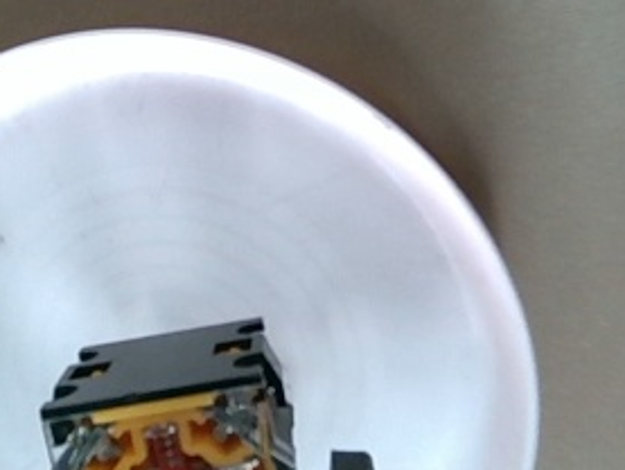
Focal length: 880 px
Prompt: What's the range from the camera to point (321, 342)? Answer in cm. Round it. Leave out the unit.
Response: 22

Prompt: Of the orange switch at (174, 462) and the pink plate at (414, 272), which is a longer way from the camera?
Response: pink plate

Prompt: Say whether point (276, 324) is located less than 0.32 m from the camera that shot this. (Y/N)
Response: Y.

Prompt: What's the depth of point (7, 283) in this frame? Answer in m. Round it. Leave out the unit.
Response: 0.22

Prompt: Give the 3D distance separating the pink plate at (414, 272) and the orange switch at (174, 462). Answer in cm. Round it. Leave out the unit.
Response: 10

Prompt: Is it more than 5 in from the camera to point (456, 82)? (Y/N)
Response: Y.

